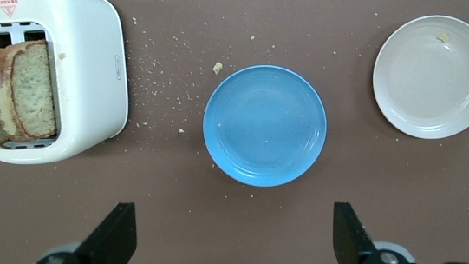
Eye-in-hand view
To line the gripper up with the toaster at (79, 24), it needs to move 21 centimeters left.
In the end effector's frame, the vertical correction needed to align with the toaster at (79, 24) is 11 centimeters up.
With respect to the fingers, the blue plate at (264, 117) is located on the right.
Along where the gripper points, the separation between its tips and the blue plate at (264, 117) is 39 centimeters.
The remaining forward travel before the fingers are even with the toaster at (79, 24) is 26 centimeters.
